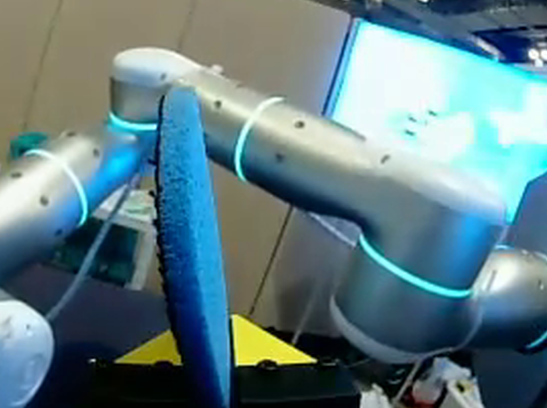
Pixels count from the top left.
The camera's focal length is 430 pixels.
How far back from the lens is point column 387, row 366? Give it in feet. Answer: about 8.5 feet
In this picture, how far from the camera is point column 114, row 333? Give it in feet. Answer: about 2.8 feet
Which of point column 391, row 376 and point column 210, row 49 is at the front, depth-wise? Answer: point column 210, row 49
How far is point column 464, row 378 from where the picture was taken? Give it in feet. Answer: about 7.2 feet
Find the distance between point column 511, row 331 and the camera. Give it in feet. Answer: about 1.4 feet
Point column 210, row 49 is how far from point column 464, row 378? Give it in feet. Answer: about 7.6 feet
